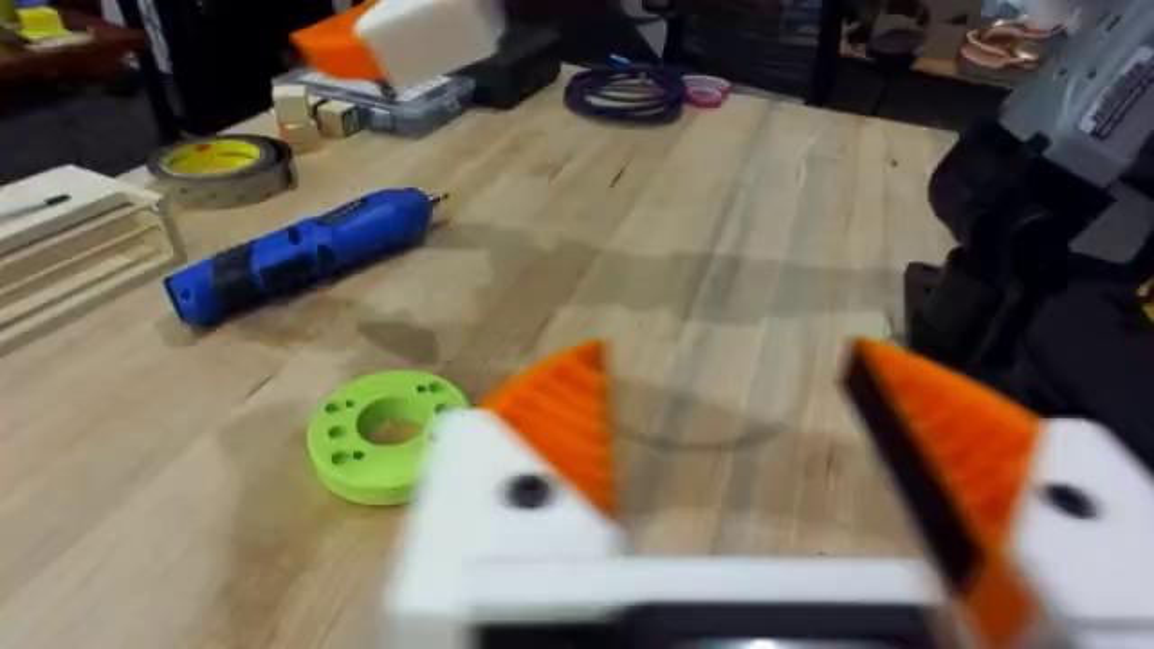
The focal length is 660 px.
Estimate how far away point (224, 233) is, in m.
0.543
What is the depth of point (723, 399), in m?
0.419
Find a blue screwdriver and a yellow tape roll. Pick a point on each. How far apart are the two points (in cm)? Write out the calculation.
Blue screwdriver: pixel (298, 255), depth ~ 46.4 cm
Yellow tape roll: pixel (222, 164), depth ~ 61.0 cm
Offset across the image ~ 16.5 cm
Depth offset = 61.0 - 46.4 = 14.6 cm
Distance = sqrt(offset across the image**2 + depth offset**2) = sqrt(16.5**2 + 14.6**2) = 22.0 cm
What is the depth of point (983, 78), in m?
1.582
